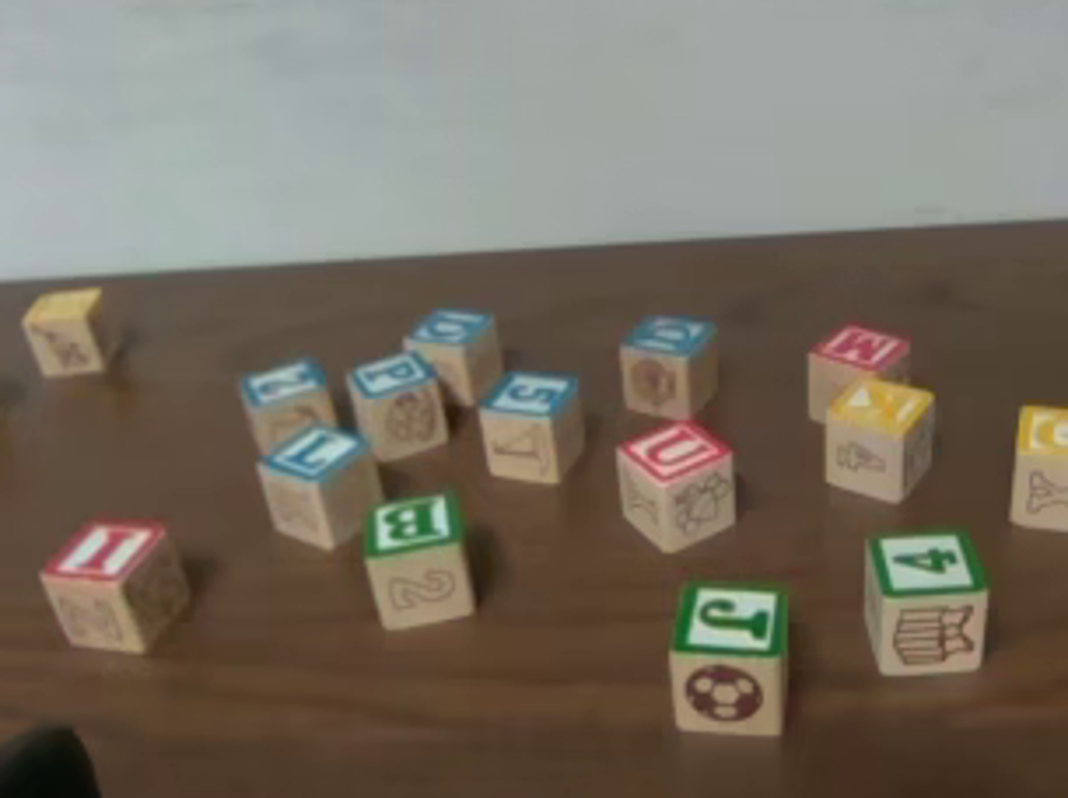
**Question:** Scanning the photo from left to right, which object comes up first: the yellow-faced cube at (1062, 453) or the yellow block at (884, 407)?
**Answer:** the yellow block

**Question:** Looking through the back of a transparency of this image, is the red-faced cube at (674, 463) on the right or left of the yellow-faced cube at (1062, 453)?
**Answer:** right

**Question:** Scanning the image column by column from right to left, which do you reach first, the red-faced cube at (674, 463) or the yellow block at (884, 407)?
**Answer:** the yellow block

